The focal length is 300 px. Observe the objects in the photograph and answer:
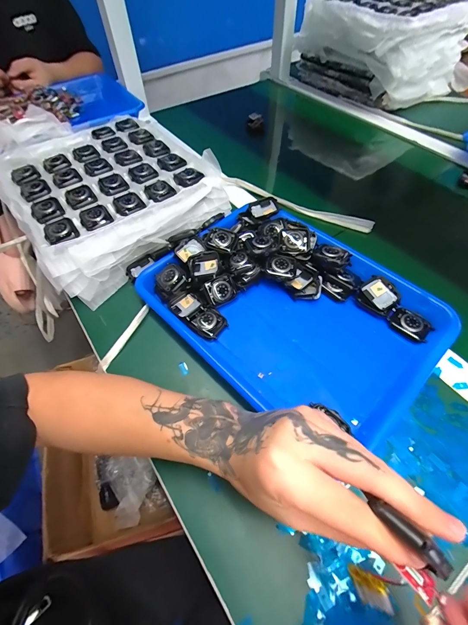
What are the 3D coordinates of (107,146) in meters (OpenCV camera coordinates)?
(-0.215, -0.283, 0.503)

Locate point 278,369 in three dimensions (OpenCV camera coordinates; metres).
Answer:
(0.053, 0.068, 0.352)

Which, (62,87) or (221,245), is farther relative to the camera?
(62,87)

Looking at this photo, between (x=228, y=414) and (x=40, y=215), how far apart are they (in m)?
0.38

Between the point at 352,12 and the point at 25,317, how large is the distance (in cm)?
151.6

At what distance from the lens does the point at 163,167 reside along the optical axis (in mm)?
455

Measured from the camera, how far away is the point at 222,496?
0.909 feet

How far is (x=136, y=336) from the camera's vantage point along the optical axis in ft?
1.22

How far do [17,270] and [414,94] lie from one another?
106.8 cm

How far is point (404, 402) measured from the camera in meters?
0.29

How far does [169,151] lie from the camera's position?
19.40 inches

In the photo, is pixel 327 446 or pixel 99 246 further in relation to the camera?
pixel 99 246

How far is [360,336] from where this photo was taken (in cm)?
36.0

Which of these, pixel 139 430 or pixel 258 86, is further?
pixel 258 86

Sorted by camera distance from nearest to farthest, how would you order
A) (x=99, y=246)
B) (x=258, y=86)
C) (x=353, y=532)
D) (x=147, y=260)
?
(x=353, y=532), (x=99, y=246), (x=147, y=260), (x=258, y=86)

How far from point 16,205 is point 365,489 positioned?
1.784ft

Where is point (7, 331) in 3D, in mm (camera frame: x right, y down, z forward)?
(-957, 79, 1246)

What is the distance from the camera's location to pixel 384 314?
1.196 feet

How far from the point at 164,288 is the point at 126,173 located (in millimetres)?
217

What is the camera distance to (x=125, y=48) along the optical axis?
0.57m

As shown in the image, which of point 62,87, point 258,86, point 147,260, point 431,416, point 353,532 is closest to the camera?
point 353,532

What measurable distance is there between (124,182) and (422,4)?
0.73 metres

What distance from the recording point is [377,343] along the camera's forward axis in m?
0.35
